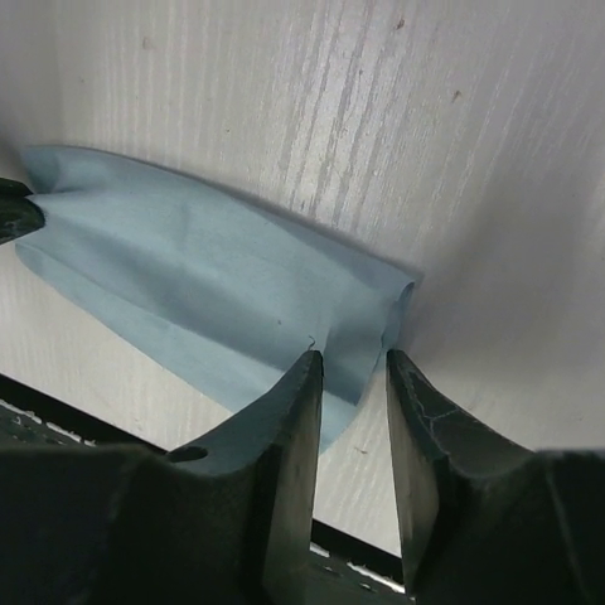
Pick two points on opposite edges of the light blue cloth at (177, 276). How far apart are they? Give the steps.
Real size ≈ 12.1 cm
Endpoints: (47, 217), (374, 367)
Apparent size = √((374 - 47)² + (367 - 217)²) = 360 px
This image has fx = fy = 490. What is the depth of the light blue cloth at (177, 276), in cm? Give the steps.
Depth = focal length · real size / apparent size = 490 · 12.1 / 360 = 16.5 cm
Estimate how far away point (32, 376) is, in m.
0.210
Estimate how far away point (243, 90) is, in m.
0.130
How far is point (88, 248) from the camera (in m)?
0.166
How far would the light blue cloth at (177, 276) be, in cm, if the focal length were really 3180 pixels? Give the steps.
Depth = focal length · real size / apparent size = 3180 · 12.1 / 360 = 106.9 cm
